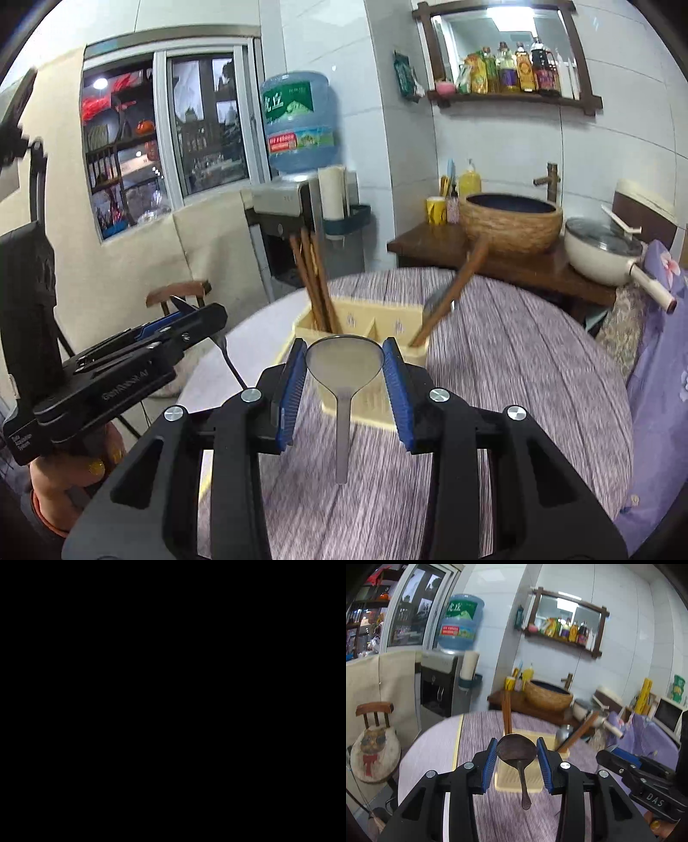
What is the depth value of the pale grey metal spoon at [345, 367] (metres)? Answer in JSON.
Answer: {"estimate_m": 0.117}
What distance is pixel [421, 337] from the camera at (metres)? Answer in JSON.
Answer: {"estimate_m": 0.238}
More than 0.3 m between the camera and the purple striped table at [516, 345]? Answer in JSON.
Answer: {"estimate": true}
From the camera, how far is pixel [480, 406] (metres)? Answer in JSON.
Answer: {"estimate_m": 0.303}
Is it more than 0.56 m from the camera to pixel [293, 208]? Answer in JSON.
Answer: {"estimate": true}
what depth is pixel [252, 195] at
[metres] Answer in JSON.
Answer: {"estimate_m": 0.985}
